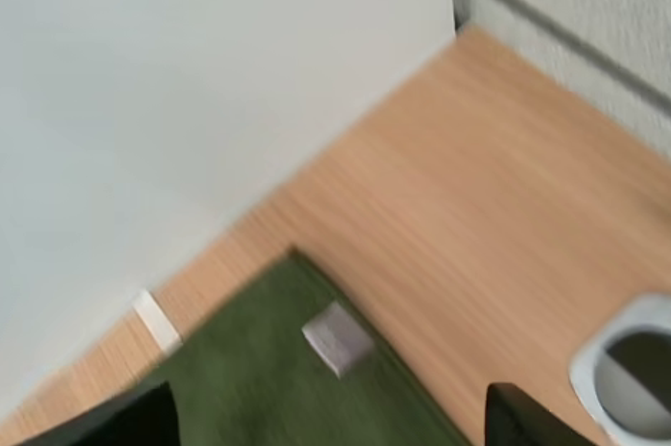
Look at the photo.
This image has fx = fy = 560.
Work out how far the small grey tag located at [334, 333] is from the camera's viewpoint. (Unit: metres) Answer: 0.313
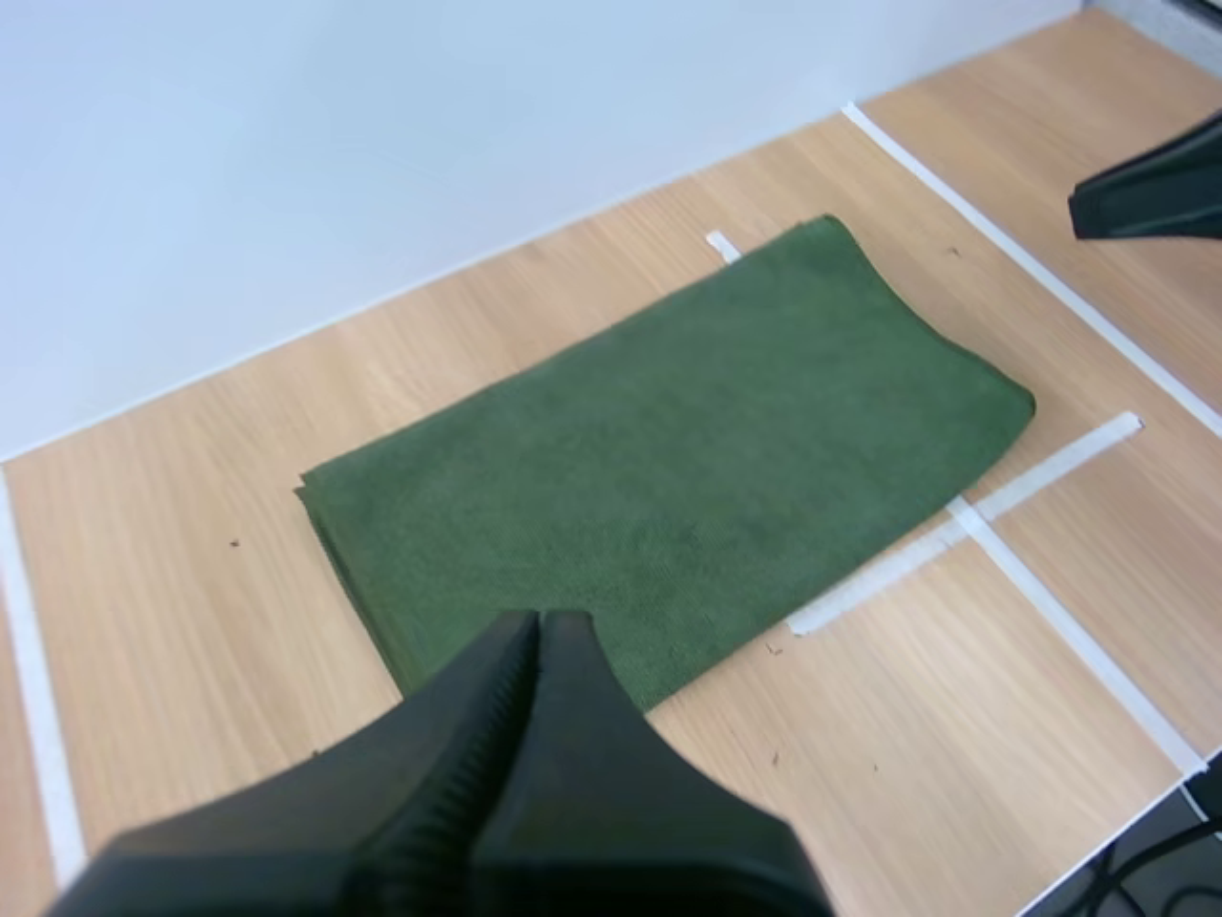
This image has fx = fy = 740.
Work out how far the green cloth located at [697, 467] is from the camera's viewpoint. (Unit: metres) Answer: 0.396
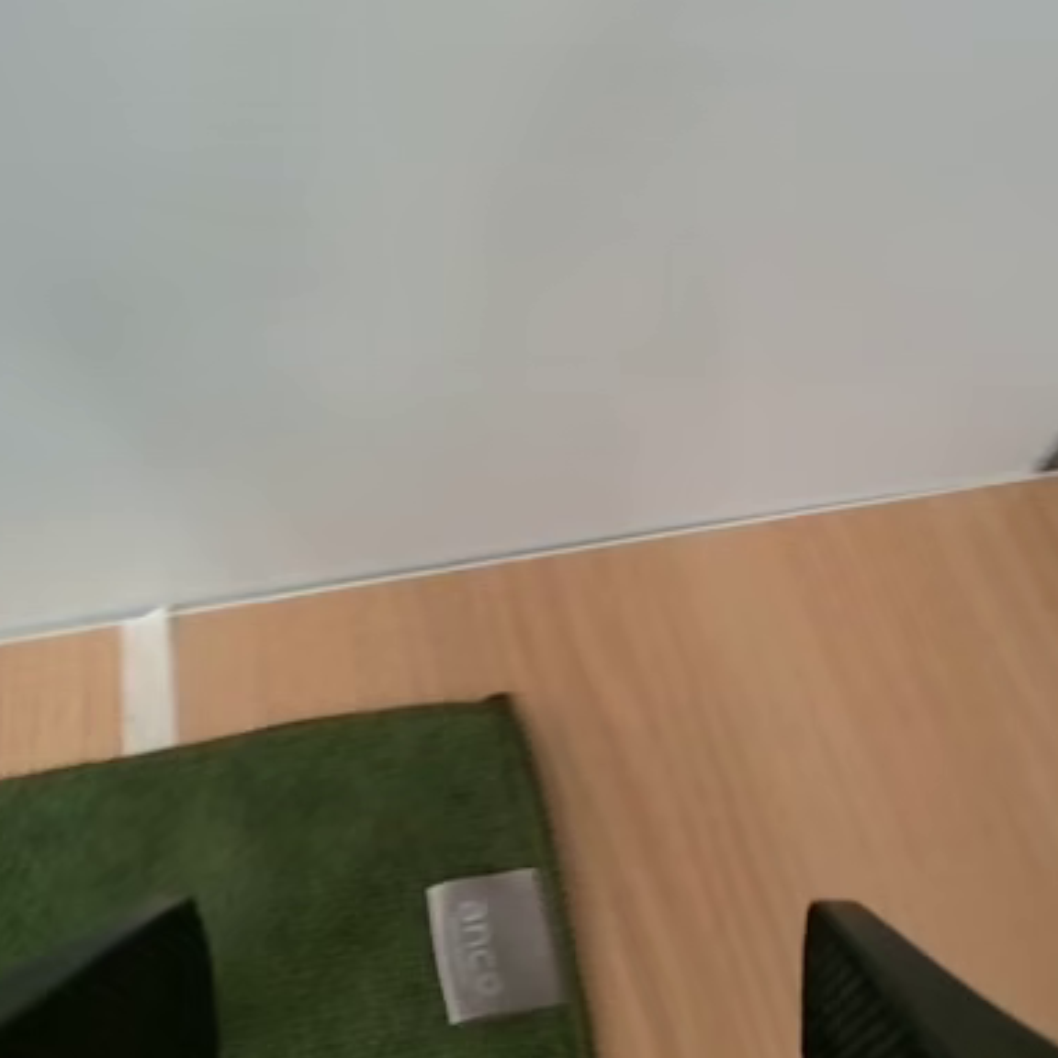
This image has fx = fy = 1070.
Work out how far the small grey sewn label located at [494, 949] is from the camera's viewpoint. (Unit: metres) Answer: 0.241
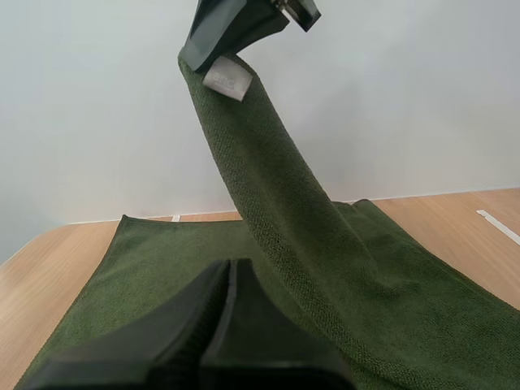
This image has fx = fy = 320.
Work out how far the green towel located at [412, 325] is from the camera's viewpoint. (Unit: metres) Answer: 0.280
